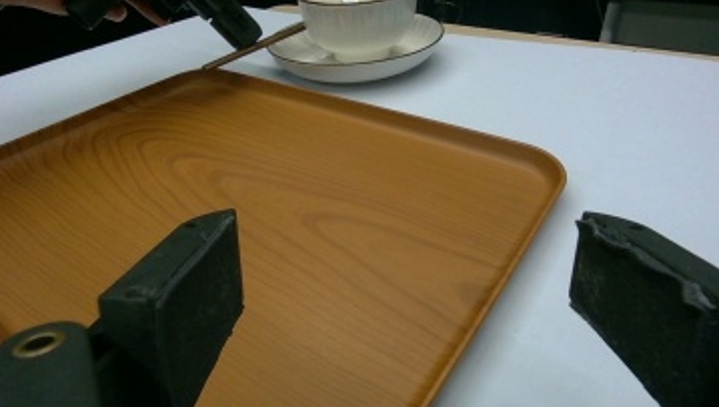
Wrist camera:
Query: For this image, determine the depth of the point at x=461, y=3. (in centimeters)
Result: 151.7
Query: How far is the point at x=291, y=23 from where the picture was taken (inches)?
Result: 24.2
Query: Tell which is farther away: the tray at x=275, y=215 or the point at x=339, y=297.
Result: tray at x=275, y=215
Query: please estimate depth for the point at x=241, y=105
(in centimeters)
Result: 39.2
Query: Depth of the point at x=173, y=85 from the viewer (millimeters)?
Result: 432
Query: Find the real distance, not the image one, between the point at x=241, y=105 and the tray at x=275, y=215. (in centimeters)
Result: 17.4
